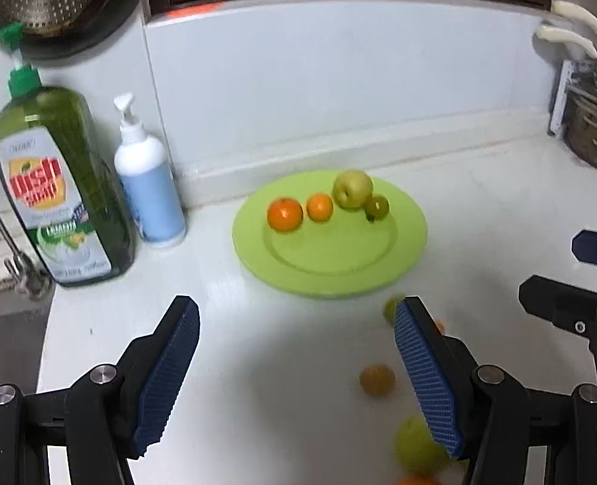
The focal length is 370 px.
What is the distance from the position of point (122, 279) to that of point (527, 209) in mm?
534

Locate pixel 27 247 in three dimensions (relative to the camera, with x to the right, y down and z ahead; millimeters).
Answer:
(-356, 15, 388)

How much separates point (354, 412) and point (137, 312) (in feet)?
0.774

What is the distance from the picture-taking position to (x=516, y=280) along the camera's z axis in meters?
0.353

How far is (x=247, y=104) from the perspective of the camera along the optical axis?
43.9 cm

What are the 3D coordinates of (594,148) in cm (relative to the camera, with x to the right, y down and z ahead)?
(54.7, -15.6, 49.6)

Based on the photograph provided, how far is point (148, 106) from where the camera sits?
1.307 ft

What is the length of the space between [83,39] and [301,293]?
357mm

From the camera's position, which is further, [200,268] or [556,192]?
[556,192]

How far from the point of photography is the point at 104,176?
0.350 metres

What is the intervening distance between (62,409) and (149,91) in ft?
1.334

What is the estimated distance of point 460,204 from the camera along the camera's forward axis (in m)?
0.462

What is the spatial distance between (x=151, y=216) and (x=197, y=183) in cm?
10.3

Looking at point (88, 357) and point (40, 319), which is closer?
point (88, 357)

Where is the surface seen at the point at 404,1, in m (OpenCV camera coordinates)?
(0.146, -0.323, 0.404)

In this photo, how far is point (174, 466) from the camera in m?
0.234

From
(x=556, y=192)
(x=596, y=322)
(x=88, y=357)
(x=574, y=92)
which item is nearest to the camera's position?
(x=596, y=322)

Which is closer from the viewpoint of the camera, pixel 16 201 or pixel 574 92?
pixel 16 201

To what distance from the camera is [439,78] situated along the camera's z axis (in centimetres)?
49.2

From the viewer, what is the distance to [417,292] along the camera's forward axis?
0.357 meters

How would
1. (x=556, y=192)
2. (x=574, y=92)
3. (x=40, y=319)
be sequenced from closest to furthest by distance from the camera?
(x=40, y=319) → (x=556, y=192) → (x=574, y=92)

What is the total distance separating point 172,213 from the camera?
40.5cm

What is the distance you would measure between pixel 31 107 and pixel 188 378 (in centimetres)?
28.5
